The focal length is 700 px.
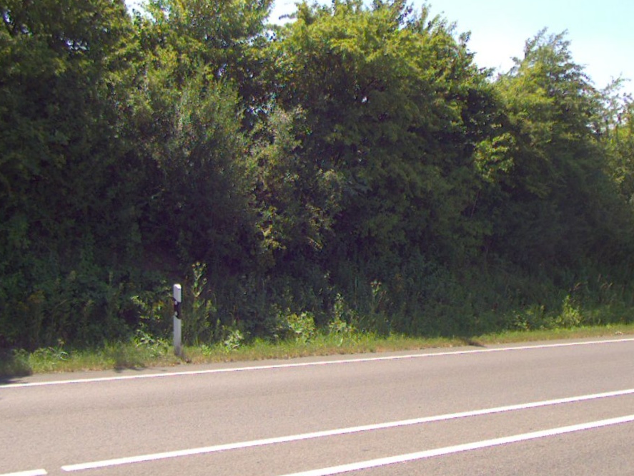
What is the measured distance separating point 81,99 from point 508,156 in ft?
42.1

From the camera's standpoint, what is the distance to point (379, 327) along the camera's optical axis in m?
14.7

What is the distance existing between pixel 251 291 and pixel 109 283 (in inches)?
122

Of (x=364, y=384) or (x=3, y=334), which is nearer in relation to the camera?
(x=364, y=384)

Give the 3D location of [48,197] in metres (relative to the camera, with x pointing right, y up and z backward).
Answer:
(-5.25, 0.77, -13.47)

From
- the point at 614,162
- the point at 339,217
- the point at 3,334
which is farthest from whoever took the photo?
the point at 614,162

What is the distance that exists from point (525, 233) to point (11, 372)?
16182 millimetres

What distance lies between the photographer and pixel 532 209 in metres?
21.6

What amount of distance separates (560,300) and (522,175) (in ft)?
12.7

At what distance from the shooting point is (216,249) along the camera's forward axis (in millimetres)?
14813

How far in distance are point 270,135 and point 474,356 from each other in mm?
9204

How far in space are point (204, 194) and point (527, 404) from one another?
27.1 ft

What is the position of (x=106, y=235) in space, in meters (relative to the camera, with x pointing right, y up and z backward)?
(-4.33, 0.05, -14.16)

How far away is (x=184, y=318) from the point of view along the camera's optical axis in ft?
41.0

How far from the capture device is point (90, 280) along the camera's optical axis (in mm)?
12192

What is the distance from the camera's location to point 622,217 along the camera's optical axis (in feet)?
82.8

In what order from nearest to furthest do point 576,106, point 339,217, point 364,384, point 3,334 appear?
point 364,384 < point 3,334 < point 339,217 < point 576,106

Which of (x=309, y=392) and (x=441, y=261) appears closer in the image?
(x=309, y=392)

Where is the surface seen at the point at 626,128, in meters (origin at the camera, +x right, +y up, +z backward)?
(12.21, 4.13, -28.91)

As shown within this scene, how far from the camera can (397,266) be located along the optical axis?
682 inches

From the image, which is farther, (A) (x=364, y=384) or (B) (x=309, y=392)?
(A) (x=364, y=384)

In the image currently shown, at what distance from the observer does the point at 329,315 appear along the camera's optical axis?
565 inches

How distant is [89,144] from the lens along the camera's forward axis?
13950mm
